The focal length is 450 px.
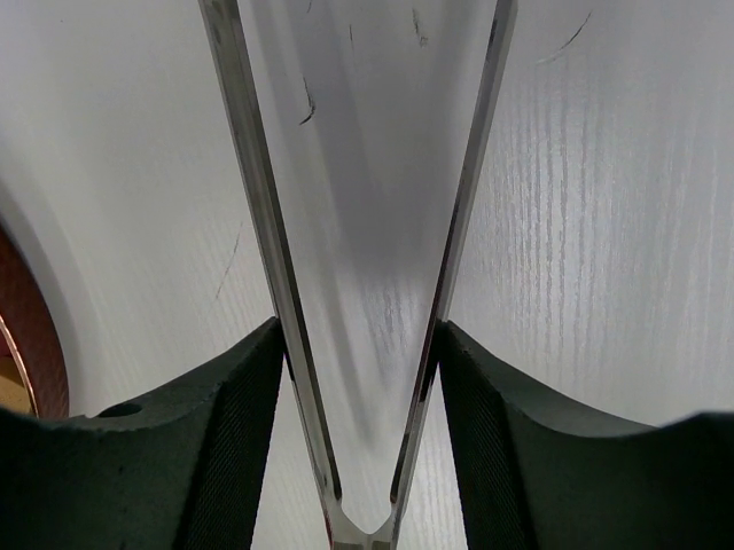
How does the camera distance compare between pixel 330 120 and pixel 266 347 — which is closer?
pixel 266 347

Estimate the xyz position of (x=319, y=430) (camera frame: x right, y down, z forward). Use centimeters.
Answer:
(-2.2, 7.1, 20.4)

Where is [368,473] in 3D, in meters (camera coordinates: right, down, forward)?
(0.000, 0.094, 0.210)

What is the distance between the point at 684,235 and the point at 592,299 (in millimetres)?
36

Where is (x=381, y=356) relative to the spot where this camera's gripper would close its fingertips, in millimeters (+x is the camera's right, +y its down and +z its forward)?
(8, 16, 35)

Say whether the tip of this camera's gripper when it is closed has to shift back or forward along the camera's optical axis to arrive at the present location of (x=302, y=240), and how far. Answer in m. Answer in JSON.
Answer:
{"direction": "forward", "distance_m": 0.020}

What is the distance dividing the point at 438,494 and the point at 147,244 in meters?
0.170

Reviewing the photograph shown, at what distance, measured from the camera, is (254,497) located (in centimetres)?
11.2

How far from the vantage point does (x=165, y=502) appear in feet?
0.209

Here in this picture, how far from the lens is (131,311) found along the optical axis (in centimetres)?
19.1

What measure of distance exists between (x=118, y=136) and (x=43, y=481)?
0.149 metres

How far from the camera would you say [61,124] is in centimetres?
16.3

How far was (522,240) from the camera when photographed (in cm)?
15.9

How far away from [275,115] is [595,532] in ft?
0.471

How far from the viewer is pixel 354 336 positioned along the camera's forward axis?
182 millimetres

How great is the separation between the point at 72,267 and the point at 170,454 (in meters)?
0.156

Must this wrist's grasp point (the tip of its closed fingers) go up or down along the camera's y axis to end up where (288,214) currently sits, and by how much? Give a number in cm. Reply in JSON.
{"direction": "up", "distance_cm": 4.0}

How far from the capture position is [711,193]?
0.477 feet

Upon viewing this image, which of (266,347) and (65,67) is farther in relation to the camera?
(65,67)

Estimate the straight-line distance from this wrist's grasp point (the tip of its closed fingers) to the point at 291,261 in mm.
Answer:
42

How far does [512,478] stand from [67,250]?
0.188 metres

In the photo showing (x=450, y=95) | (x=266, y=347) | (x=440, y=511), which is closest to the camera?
(x=266, y=347)

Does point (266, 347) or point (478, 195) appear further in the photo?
point (478, 195)

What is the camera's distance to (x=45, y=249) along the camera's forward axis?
0.184 metres

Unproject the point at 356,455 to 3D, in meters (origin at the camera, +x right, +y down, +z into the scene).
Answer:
(-0.006, 0.083, 0.207)

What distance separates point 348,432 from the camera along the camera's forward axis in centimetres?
20.2

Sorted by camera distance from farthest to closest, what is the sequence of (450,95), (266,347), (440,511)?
(440,511) > (450,95) > (266,347)
